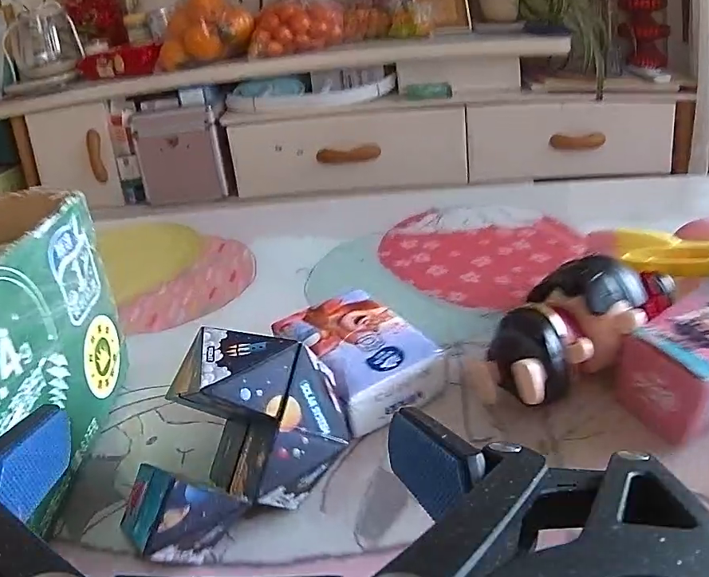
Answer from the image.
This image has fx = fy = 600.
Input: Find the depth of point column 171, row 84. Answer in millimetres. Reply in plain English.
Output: Measured from the camera, point column 171, row 84 is 1197 mm away.
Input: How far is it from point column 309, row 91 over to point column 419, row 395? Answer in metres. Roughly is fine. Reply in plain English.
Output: The real-world distance between point column 309, row 91 and point column 419, row 395 is approximately 1.14 m.
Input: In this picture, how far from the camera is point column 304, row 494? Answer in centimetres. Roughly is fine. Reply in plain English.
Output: Along the camera's viewing axis, point column 304, row 494 is 19 cm out.
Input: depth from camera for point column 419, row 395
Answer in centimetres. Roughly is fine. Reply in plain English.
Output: Point column 419, row 395 has a depth from the camera of 23 cm.
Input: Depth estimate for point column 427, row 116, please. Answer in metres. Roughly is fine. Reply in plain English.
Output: Point column 427, row 116 has a depth from the camera of 1.23 m.
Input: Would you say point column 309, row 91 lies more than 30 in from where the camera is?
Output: Yes.
